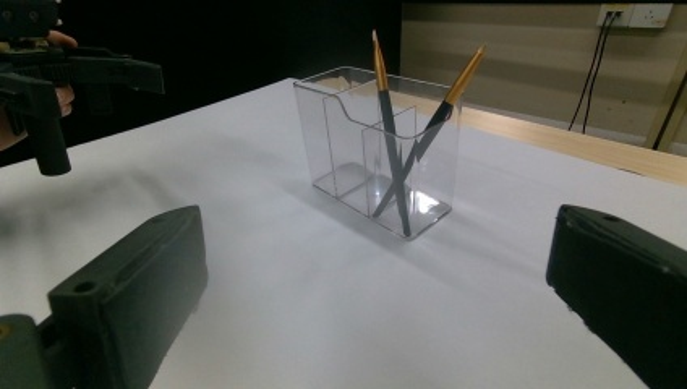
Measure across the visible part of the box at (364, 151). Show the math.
Actual size ≈ 13.1 cm
Opposite edges: (304, 146), (456, 160)
Size in the image = √((456 - 304)² + (160 - 146)²) = 153 px
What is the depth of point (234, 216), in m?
0.319
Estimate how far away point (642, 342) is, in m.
0.063
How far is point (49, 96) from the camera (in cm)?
22.3
